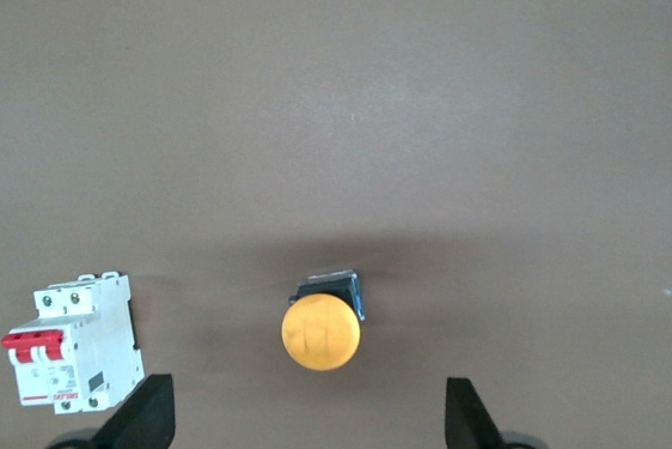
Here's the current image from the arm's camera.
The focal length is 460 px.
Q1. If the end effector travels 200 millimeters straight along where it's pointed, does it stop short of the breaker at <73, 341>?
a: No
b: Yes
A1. a

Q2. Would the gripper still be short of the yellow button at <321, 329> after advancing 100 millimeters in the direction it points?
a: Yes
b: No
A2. b

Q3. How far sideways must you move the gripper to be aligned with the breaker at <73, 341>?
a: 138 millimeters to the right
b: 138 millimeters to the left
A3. b

